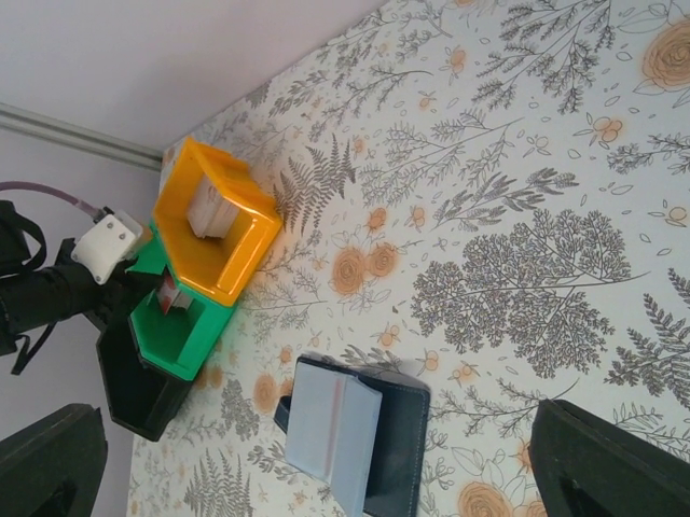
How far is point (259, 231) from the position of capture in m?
0.477

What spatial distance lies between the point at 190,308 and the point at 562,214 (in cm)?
49.3

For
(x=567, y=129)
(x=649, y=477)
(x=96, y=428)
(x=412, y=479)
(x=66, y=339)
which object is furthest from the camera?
(x=66, y=339)

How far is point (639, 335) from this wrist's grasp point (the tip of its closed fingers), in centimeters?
24.1

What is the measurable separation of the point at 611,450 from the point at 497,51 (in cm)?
35.0

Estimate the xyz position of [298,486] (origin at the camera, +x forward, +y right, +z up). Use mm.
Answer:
(438, -45, -218)

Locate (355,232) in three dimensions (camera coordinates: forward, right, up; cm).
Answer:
(43.7, 0.9, 2.5)

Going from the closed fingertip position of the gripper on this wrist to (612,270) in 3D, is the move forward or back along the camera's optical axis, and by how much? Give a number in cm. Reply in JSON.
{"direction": "forward", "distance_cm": 18.7}

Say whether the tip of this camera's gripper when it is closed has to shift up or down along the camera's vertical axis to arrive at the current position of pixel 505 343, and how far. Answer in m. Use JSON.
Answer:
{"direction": "down", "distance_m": 0.023}

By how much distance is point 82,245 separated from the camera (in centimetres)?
48.4

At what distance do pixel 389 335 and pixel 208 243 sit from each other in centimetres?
29.7

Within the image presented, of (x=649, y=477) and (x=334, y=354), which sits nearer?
(x=649, y=477)

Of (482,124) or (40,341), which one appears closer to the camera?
(482,124)

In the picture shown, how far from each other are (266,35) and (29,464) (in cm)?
52.1

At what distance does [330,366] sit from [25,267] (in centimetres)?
31.4

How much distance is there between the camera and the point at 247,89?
0.618 m

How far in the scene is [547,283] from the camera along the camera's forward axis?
1.007ft

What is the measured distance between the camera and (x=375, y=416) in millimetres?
339

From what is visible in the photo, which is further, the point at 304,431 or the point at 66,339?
the point at 66,339

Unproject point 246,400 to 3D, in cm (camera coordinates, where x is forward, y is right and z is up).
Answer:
(51.8, -11.3, -16.1)

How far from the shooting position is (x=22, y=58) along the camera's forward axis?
0.545 metres

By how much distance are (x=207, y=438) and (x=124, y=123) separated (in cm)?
49.9

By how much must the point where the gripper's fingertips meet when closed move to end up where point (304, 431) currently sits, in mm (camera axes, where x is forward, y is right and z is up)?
(328, -33, -125)

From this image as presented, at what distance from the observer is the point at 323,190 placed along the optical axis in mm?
478

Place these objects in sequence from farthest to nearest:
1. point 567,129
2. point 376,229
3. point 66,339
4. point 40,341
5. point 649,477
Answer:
1. point 66,339
2. point 40,341
3. point 376,229
4. point 567,129
5. point 649,477

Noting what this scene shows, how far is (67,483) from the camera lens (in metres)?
0.079

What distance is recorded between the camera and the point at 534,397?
0.301m
